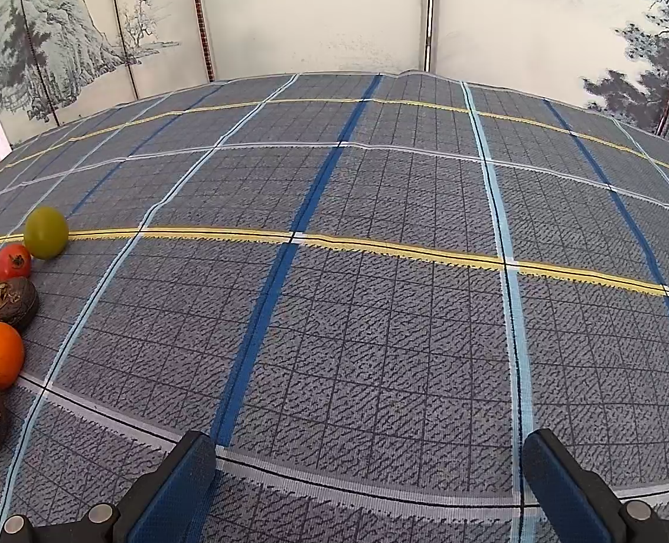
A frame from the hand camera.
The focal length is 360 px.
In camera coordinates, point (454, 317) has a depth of 14 centimetres.
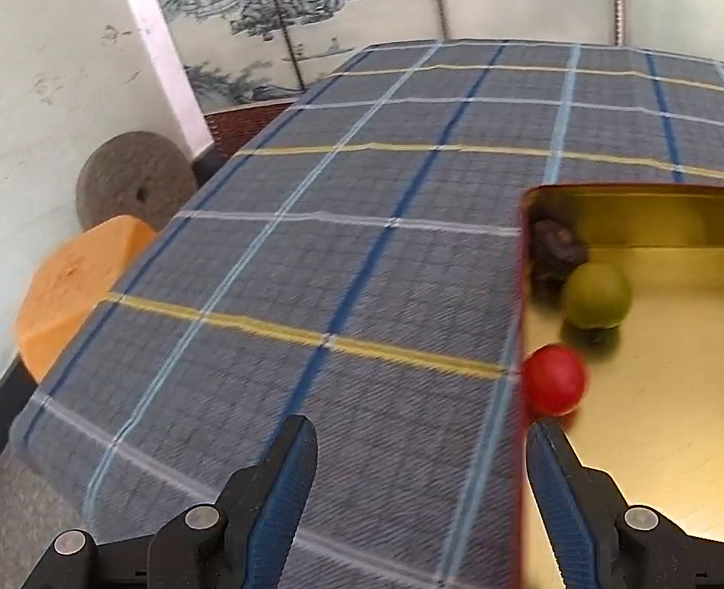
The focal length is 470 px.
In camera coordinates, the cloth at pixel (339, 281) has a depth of 31 centimetres.
